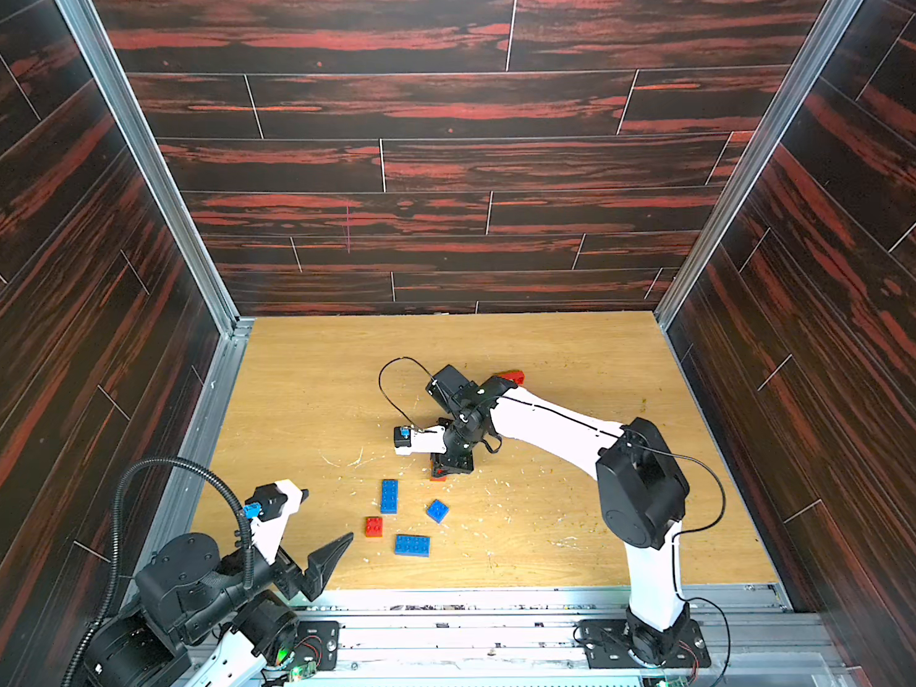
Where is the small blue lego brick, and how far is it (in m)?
(438, 509), 0.884 m
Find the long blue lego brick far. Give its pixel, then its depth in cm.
(388, 501), 89.5 cm
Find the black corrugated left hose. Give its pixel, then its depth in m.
(129, 471), 0.485 m
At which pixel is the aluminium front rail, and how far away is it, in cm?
(398, 642), 76.9 cm
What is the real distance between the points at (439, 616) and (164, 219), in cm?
97.3
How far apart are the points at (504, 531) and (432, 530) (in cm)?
13.7
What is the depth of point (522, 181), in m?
0.935
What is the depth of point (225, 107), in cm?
83.0
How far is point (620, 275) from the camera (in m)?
1.152
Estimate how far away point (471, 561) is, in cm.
84.1
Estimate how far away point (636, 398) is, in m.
1.075
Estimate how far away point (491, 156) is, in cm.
89.4
